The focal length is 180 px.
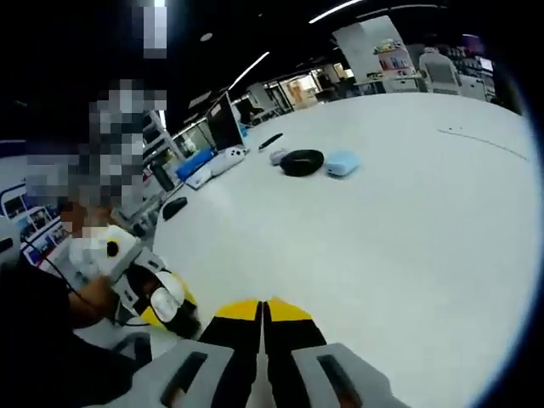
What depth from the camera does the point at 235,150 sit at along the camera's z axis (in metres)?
0.591

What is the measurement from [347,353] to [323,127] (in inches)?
21.74

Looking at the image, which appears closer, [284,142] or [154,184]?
[284,142]

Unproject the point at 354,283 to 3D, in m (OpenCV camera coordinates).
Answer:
(0.069, 0.053, 0.119)

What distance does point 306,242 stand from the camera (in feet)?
0.584

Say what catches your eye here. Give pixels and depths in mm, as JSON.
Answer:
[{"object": "blue case", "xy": [342, 163], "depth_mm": 224}]

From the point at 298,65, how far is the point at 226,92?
5.630 metres

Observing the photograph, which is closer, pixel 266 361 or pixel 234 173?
pixel 266 361

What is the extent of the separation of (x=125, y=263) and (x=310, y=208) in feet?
0.878

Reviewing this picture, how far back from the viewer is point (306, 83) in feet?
14.426

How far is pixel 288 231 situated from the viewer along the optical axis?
204 mm

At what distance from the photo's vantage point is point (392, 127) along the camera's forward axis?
0.284m

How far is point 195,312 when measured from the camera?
16.9cm

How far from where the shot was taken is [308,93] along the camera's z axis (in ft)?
15.062

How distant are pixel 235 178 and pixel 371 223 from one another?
375 mm

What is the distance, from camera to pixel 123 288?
172 millimetres

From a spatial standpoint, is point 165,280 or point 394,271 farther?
point 165,280

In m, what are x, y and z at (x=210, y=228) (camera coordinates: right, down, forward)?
(-0.099, 0.024, 0.311)
